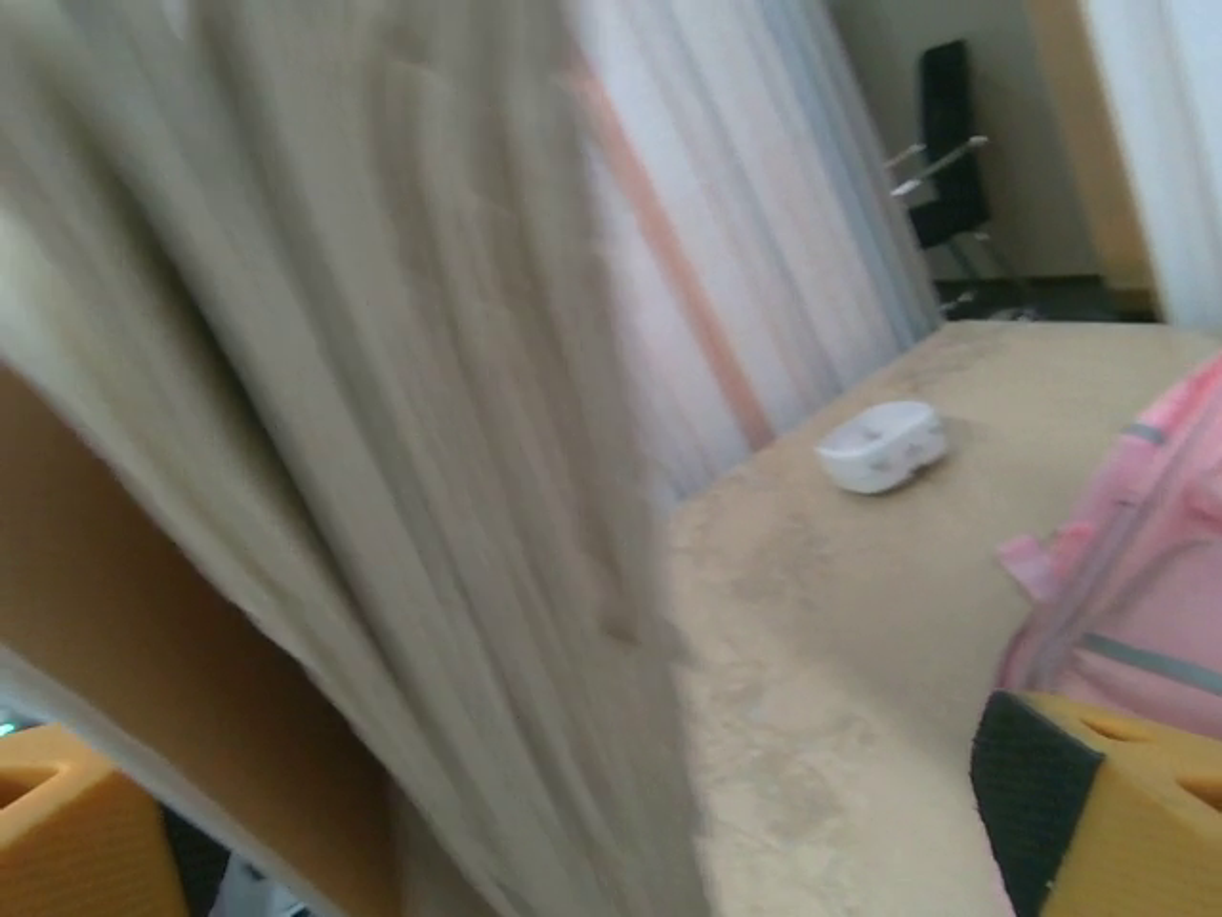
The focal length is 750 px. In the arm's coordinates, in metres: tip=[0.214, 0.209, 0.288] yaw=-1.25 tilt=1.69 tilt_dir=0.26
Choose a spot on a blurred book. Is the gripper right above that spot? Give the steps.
Blurred book: at (382, 440)
Spot straight below the gripper: below the image
Error right in the image ≈ 0.005 m
Error up in the image ≈ -0.025 m (as if seen from straight overhead; perspective puts the point's pixel above the landing spot)
Image right, in the arm's axes = (cos(yaw), sin(yaw)) = (cos(-1.25), sin(-1.25)) = (0.315, -0.949)
Image up, in the arm's axes = (-sin(yaw), cos(yaw)) = (0.949, 0.315)
Move = error right × image right + error up × image up = 0.005 × (0.315, -0.949) + (-0.025) × (0.949, 0.315) = (-0.022, -0.013) m
New position = tip + move = (0.214, 0.209) + (-0.022, -0.013) = (0.192, 0.196) m
Length of the move = √((-0.022)² + (-0.013)²) = 0.026 m
Lined up (within 0.02 m)? 0.026 ≥ 0.02, so no
